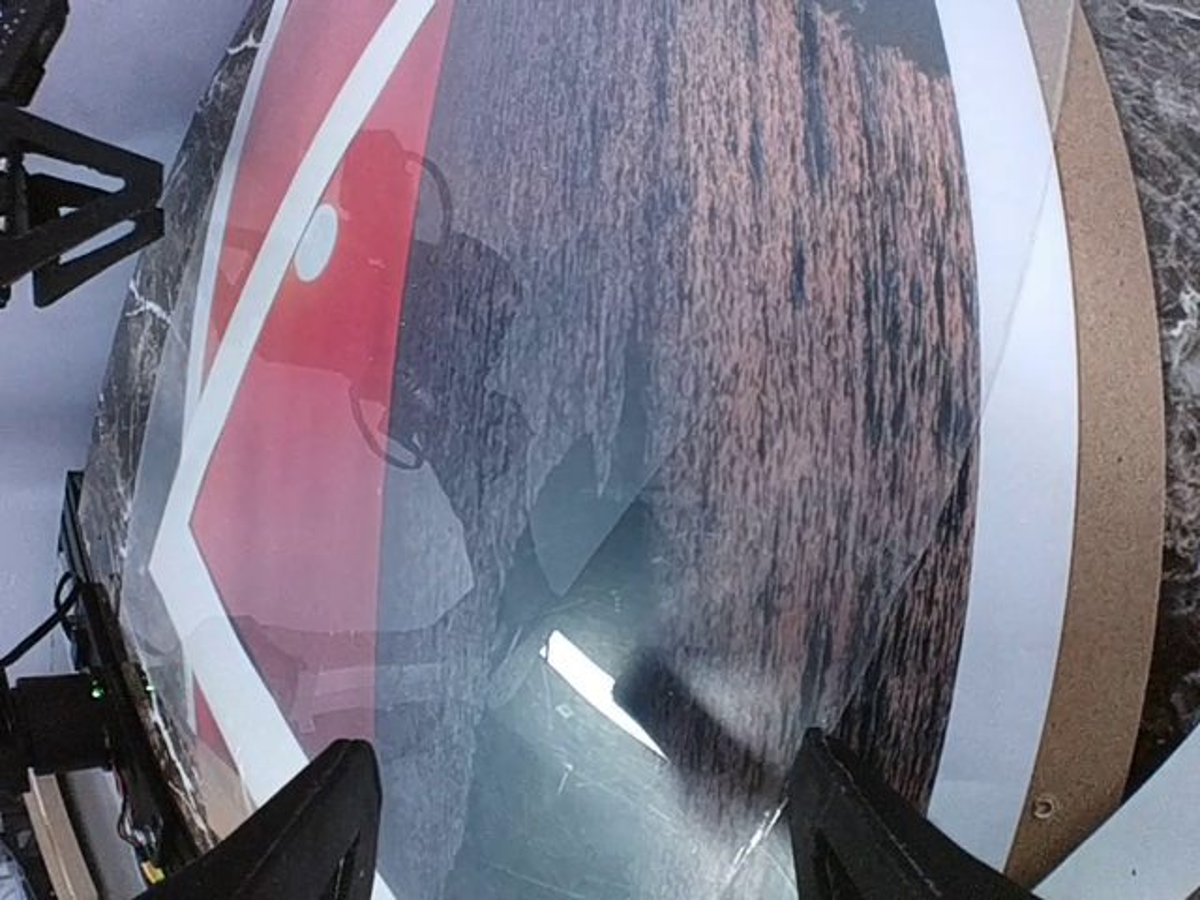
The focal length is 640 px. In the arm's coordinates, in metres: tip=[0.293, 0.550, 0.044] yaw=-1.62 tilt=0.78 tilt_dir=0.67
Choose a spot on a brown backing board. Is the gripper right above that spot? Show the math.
Brown backing board: pixel (1084, 754)
Spot straight below the gripper: (653, 737)
Offset right in the image ~ 0.078 m
Offset up in the image ~ 0.002 m
Image right, in the arm's axes = (cos(yaw), sin(yaw)) = (cos(-1.62), sin(-1.62)) = (-0.049, -0.999)
Image up, in the arm's axes = (-sin(yaw), cos(yaw)) = (0.999, -0.049)
Move = offset right * image right + offset up * image up = 0.078 * (-0.049, -0.999) + 0.002 * (0.999, -0.049) = (-0.002, -0.078) m
Target = tip + move = (0.293, 0.550) + (-0.002, -0.078) = (0.291, 0.472) m
Distance to move = sqrt((-0.002)**2 + (-0.078)**2) = 0.078 m
Lined up (within 0.02 m)? 0.078 >= 0.02, so no
